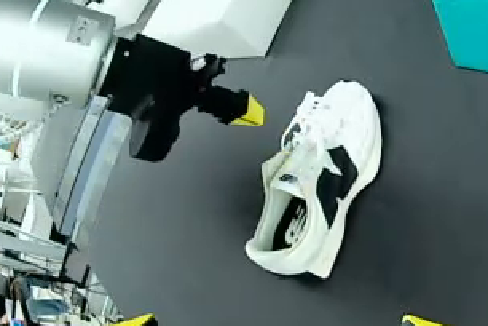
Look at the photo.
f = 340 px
Input: How wide should I open the fingers to get around the white sneaker @ x=326, y=162, in millimeters? Number only.
Output: 120
